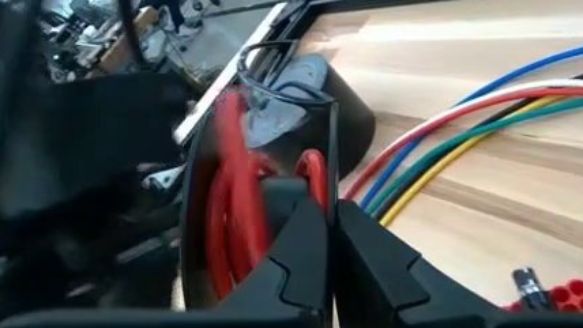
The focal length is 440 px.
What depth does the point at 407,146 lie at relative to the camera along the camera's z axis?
13.76 inches

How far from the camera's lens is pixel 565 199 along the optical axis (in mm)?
245

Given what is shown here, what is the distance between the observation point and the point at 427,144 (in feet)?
1.114

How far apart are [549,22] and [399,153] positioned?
0.489ft

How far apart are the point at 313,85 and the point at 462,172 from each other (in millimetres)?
132

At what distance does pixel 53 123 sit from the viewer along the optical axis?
133 mm

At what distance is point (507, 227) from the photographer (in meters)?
0.259

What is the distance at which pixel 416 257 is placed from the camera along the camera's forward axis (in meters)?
0.074

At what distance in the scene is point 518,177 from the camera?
0.272 meters

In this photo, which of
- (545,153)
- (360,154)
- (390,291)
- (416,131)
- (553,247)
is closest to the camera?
(390,291)

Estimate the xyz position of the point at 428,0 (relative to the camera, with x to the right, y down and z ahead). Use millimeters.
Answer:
(144, -172, 454)

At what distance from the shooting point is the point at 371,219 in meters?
0.091

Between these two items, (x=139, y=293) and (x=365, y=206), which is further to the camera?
(x=365, y=206)

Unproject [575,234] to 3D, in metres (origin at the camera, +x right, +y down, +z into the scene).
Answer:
(0.148, 0.037, 0.231)

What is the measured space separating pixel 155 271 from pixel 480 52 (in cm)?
31.1

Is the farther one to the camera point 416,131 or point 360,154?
point 360,154

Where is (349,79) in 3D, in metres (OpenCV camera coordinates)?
(0.063, -0.092, 0.475)

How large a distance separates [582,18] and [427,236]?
0.192 meters

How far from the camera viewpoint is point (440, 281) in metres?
0.067

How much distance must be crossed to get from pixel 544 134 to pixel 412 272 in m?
0.254

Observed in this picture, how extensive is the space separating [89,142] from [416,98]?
30.3 cm

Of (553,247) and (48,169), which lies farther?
(553,247)

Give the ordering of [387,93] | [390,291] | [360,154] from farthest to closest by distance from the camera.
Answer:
[387,93]
[360,154]
[390,291]
